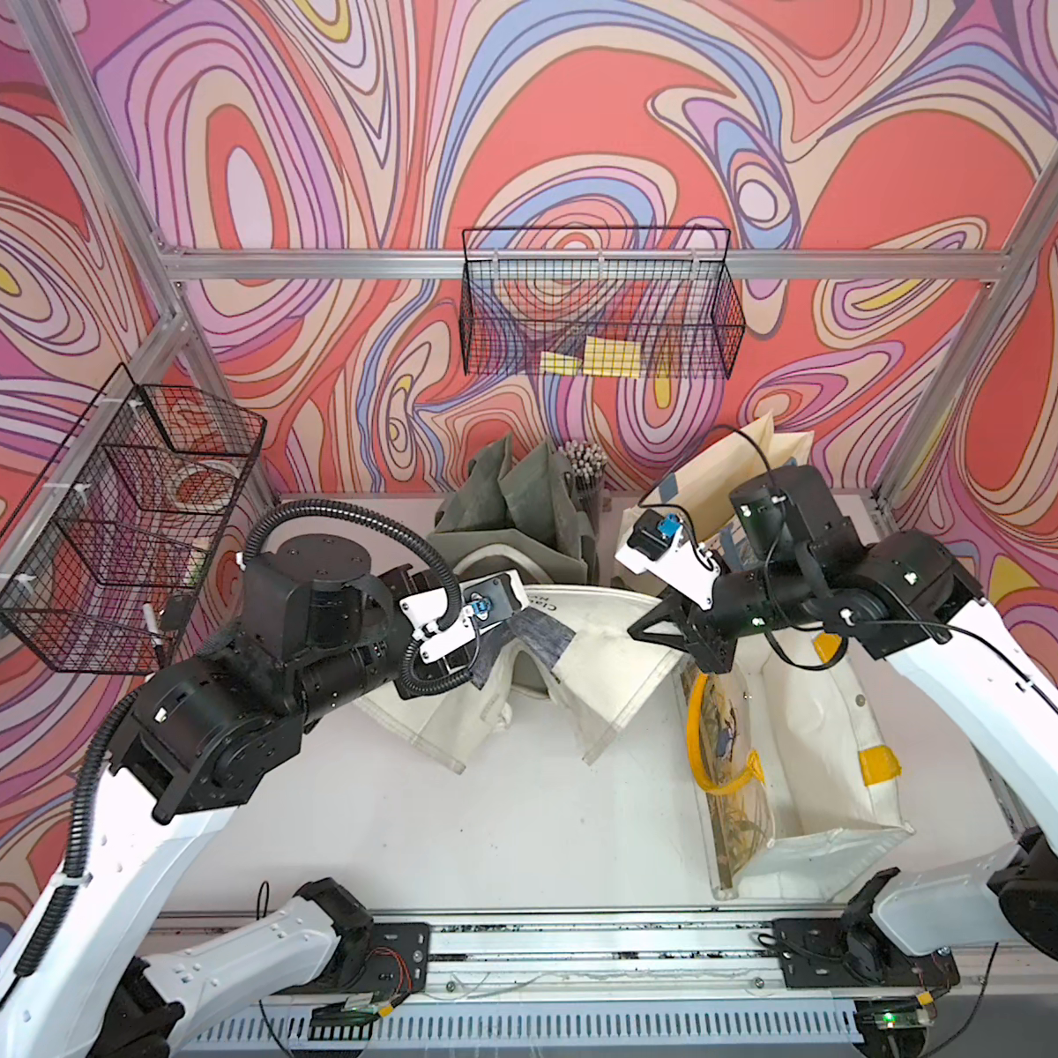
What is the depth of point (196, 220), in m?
0.88
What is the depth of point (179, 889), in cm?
34.7
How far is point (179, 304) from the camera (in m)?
0.93
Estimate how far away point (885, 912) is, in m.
0.63
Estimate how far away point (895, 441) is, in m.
1.19
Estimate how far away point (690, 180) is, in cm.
86.2
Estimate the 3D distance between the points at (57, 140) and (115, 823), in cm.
80.2
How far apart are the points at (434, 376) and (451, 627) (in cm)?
73.9
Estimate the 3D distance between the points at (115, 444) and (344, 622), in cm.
57.5
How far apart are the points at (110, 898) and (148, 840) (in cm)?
3.9
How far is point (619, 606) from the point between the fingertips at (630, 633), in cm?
3.4
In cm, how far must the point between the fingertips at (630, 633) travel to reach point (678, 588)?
10.6
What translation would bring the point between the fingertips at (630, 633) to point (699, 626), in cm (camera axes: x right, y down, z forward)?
4.6, -1.7, -9.6
